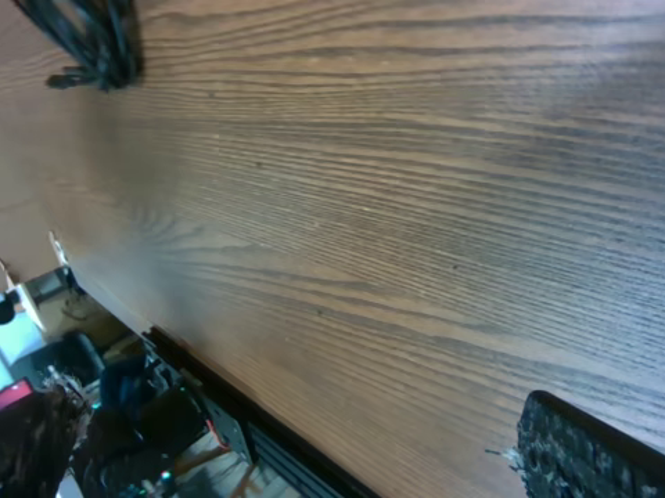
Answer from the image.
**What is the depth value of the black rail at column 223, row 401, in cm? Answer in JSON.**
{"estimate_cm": 47}

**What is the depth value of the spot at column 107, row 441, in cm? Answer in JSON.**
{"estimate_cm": 43}

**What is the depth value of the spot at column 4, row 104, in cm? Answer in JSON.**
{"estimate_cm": 72}

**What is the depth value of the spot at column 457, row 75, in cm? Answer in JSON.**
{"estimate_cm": 17}

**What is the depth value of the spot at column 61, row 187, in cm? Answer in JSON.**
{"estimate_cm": 67}

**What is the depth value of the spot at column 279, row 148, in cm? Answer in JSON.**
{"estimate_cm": 26}

